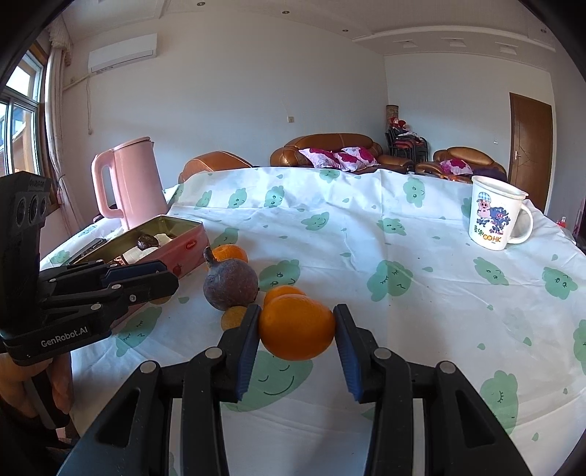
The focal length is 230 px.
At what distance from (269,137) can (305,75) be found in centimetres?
118.1

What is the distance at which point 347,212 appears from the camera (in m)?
0.367

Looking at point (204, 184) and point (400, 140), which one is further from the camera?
point (400, 140)

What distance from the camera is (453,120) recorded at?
2754mm

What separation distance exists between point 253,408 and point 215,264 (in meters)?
0.121

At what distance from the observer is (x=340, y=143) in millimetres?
2967

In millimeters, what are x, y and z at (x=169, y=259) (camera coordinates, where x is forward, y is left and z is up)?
(237, 150, -9)

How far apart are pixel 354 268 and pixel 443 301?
0.347ft

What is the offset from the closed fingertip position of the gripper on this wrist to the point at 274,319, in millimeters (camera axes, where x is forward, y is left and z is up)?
(-28, 11, 6)

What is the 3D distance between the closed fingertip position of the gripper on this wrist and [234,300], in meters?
0.072

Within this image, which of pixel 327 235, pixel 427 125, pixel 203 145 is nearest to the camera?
pixel 327 235

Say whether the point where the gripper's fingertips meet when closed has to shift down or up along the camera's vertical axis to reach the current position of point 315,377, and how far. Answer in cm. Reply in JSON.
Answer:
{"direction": "down", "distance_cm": 4.9}

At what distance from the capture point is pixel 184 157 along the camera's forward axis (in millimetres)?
2109

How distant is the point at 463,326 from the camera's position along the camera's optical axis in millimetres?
150

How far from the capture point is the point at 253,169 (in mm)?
515

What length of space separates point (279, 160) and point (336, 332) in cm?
275.4

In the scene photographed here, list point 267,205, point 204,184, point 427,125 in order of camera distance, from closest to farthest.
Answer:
1. point 267,205
2. point 204,184
3. point 427,125

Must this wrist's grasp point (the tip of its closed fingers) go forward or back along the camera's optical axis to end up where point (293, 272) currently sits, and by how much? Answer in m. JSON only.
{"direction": "forward", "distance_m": 0.118}

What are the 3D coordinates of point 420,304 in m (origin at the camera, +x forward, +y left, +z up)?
(0.180, -0.114, -0.048)

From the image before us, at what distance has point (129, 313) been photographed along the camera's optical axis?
0.635ft

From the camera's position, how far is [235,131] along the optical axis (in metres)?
2.341

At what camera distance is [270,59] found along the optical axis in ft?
7.021

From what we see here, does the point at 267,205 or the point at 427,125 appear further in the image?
the point at 427,125

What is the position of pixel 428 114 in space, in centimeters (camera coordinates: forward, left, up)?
(310.1, -250.6, 260.3)

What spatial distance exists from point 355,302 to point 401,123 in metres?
4.529

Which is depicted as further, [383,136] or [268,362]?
[383,136]
